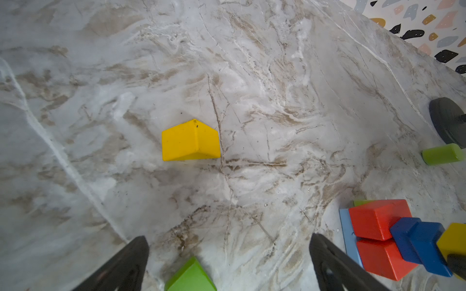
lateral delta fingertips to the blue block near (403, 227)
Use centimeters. Approximately 17.7cm right.
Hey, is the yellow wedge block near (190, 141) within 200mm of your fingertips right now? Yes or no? Yes
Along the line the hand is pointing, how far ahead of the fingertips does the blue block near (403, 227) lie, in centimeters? 5.3cm ahead.
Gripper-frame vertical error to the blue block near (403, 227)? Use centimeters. Shift 4.9cm down.
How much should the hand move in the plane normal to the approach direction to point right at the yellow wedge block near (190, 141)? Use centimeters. The gripper should go 3.4cm left and 3.1cm up.
